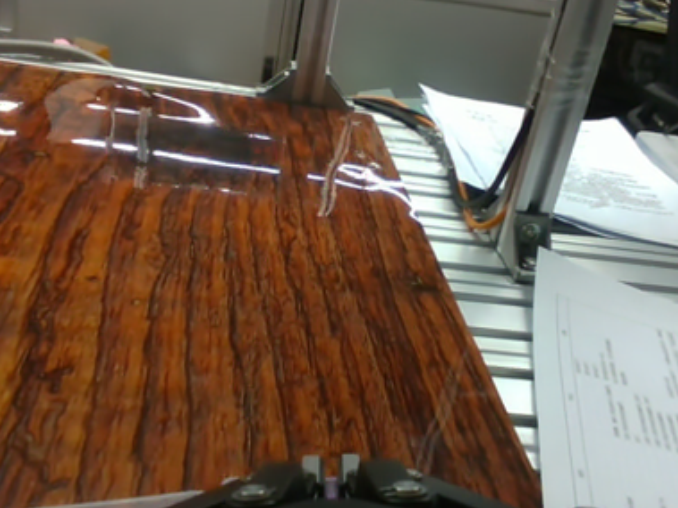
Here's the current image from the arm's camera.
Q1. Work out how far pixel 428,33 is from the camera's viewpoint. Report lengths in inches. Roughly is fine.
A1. About 83 inches.

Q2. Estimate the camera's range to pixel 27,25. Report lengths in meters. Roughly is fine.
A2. About 2.05 meters.

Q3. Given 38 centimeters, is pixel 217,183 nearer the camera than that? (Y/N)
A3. N.

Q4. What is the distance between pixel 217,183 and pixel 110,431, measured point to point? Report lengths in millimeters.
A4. About 274 millimeters.

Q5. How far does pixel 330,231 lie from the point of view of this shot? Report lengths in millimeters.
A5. About 557 millimeters.

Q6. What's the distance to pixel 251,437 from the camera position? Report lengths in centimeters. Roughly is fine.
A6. About 36 centimeters.

